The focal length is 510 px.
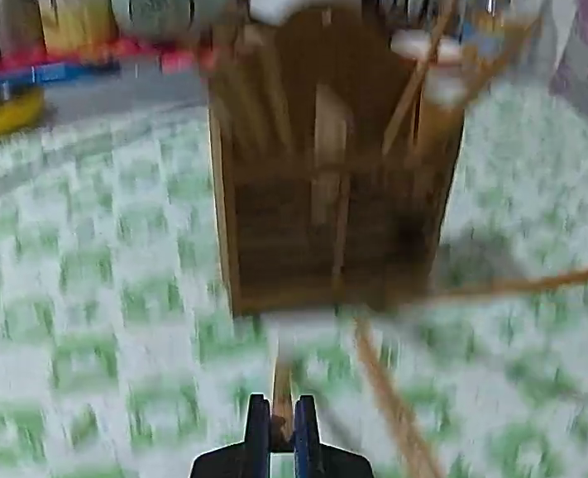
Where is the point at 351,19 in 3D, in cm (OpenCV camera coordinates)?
(3.6, -13.8, 29.6)

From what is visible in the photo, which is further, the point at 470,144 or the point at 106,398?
the point at 470,144

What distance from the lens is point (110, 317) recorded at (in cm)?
32.2

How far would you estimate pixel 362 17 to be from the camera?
0.297 m

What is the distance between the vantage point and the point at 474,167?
0.522m

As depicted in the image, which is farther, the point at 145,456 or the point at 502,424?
the point at 502,424

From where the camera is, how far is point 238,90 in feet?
0.982

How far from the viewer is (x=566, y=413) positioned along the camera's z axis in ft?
0.886

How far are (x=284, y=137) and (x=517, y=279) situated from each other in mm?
222

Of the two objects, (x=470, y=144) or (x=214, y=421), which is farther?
(x=470, y=144)

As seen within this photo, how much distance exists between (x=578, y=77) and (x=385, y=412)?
0.753 metres

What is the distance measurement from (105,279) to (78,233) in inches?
2.82

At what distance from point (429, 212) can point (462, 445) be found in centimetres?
14.6

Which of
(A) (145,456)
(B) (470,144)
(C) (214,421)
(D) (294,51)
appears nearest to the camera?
(A) (145,456)

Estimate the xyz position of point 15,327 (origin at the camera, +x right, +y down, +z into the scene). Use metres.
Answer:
(-0.192, 0.058, 0.309)

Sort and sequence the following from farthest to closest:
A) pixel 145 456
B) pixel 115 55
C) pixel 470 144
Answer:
pixel 115 55, pixel 470 144, pixel 145 456

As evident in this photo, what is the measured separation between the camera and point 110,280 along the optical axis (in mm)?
353

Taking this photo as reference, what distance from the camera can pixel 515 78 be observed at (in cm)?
79.7

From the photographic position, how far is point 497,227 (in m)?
0.430

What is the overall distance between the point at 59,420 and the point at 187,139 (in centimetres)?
36.5

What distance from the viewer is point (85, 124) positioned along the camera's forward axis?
59.9cm

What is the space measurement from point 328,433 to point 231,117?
0.175m

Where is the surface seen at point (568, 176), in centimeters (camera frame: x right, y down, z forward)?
(31.6, -7.7, 52.4)
